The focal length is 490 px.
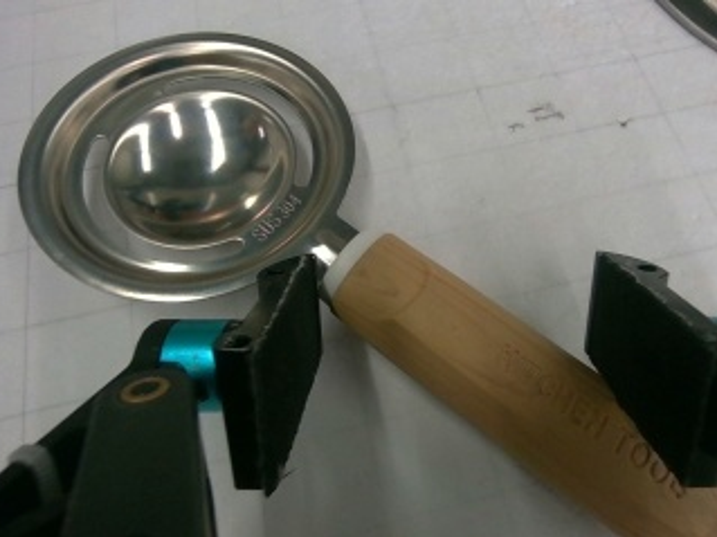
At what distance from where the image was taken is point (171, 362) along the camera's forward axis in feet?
0.22

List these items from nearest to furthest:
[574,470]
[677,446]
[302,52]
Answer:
[677,446] → [574,470] → [302,52]

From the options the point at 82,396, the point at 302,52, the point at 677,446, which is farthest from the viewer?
the point at 302,52

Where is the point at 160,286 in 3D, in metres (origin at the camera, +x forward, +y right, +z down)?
(0.112, -0.043, 0.004)

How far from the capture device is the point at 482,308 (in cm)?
9.3

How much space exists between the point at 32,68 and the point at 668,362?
174mm

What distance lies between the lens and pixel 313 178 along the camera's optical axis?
118 mm

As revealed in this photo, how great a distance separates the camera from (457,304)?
0.09 m

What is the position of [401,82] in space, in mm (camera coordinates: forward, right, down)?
(135, 12, -52)

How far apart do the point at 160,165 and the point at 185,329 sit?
2.65 inches

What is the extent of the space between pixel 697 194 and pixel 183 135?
13.0 cm

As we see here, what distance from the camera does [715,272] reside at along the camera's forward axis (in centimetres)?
10.8

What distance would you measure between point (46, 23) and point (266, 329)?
144 mm

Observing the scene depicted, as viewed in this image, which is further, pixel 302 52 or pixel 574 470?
pixel 302 52

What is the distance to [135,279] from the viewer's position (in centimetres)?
11.3

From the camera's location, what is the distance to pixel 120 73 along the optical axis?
0.13m

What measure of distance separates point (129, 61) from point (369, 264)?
88 mm

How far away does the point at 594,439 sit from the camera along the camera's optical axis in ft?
0.26

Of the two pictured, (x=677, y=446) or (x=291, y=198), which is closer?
(x=677, y=446)

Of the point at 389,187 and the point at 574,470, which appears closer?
the point at 574,470

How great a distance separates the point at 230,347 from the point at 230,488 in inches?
1.94

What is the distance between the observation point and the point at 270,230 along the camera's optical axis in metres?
0.12

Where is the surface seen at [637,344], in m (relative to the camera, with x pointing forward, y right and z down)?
(0.071, 0.043, 0.012)
